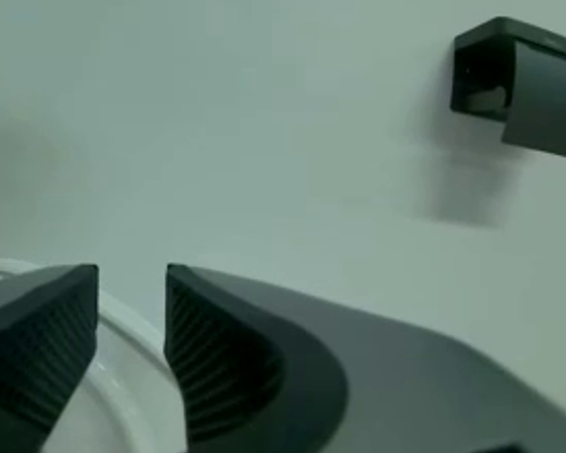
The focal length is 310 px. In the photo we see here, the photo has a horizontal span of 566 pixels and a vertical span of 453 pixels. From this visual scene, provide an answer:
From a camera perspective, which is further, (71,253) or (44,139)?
(71,253)

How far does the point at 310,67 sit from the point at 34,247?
529 millimetres

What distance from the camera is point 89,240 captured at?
1.429 ft

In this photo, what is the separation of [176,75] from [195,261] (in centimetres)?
26.6

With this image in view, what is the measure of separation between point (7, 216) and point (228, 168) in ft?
1.348

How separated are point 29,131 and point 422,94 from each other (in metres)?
0.593

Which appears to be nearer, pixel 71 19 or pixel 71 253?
pixel 71 19

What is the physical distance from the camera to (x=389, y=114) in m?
0.410

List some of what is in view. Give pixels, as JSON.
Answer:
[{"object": "black holder", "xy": [523, 87]}]

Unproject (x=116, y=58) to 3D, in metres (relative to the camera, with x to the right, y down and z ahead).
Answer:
(-0.225, -0.233, 0.354)

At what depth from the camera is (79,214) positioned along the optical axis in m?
0.421

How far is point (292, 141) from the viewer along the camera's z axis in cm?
41.0

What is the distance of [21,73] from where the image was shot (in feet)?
1.119

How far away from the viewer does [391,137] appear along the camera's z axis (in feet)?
1.374

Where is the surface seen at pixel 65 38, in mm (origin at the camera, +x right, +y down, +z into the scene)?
(-318, -279, 332)

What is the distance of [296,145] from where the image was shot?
0.412 meters

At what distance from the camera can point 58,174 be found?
1.313 ft
